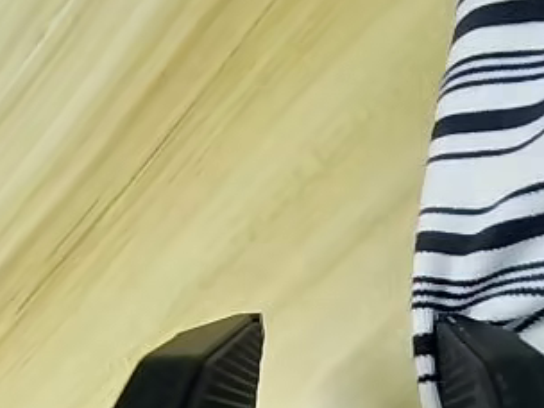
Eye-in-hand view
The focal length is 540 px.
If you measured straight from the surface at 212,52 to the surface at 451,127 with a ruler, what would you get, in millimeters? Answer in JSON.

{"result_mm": 99}

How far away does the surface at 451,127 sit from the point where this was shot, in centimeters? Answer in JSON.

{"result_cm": 10.8}

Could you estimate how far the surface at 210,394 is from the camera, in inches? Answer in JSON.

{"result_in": 2.8}

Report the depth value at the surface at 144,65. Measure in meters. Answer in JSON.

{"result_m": 0.208}

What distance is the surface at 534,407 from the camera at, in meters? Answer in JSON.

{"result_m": 0.059}

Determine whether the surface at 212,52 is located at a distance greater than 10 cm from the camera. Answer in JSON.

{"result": true}

